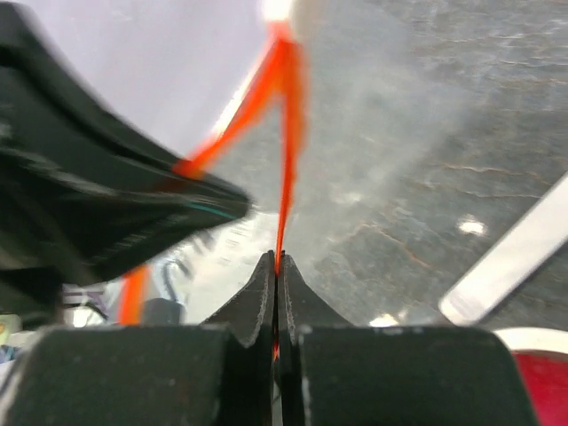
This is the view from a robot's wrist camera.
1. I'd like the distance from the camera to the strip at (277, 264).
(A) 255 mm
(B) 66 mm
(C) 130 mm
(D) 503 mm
C
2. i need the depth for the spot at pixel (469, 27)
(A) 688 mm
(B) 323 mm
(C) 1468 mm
B
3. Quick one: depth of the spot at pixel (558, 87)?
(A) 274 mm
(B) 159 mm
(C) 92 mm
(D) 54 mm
A
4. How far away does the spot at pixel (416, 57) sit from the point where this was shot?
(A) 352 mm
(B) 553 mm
A
